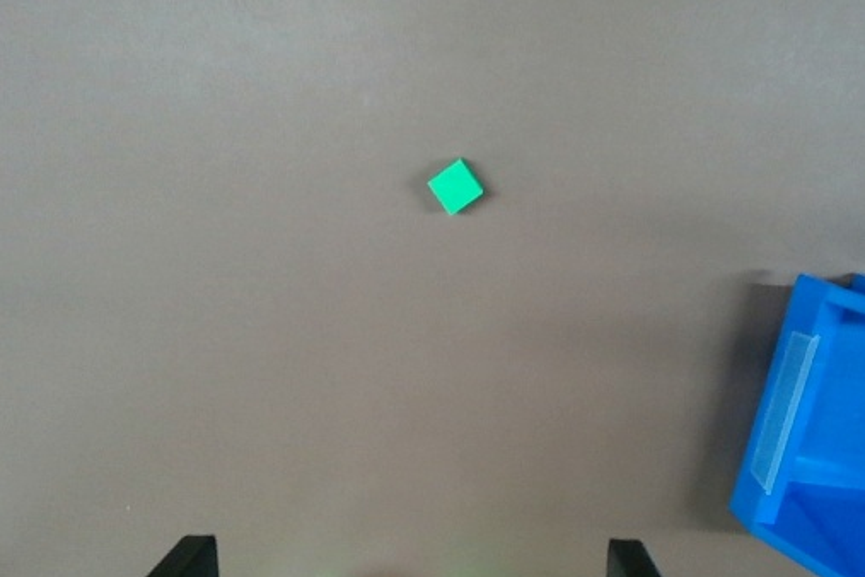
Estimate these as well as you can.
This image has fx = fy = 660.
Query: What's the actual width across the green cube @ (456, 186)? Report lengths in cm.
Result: I'd put it at 3.7 cm.
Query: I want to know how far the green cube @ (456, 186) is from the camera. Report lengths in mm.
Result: About 585 mm from the camera.
